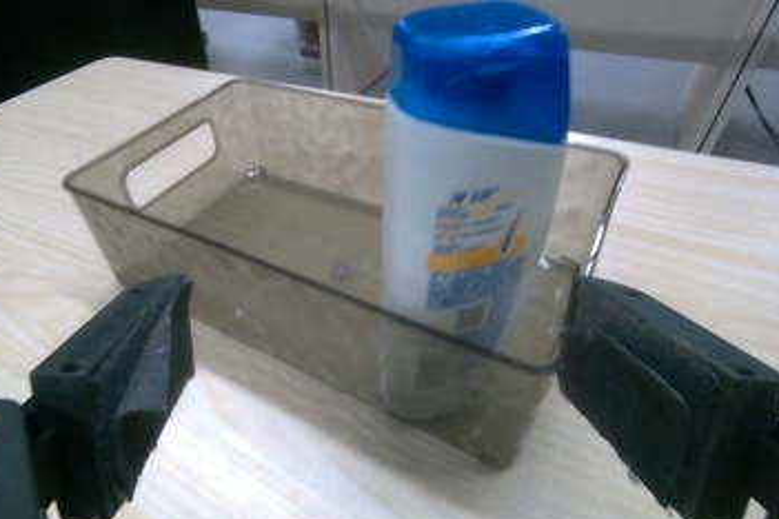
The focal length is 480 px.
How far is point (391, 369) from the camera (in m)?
0.199
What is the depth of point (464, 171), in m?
0.132
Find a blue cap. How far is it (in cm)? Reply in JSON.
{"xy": [478, 80], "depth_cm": 11.7}
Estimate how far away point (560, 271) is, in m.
0.290
